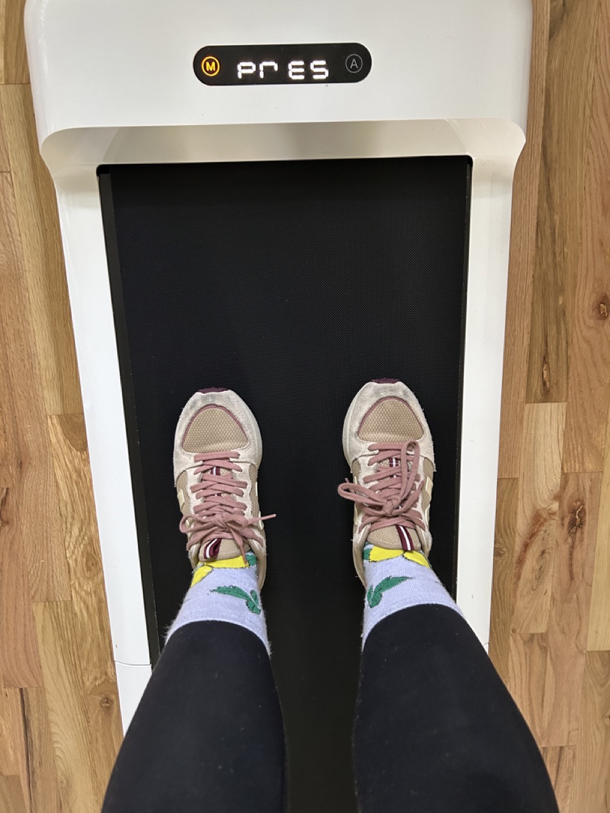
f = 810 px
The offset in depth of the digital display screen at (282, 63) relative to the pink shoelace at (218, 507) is -7 inches.
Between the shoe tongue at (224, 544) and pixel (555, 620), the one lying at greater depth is pixel (555, 620).
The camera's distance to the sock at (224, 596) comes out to 35 inches.
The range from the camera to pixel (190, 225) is 36 inches.
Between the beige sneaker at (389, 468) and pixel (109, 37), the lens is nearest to pixel (109, 37).
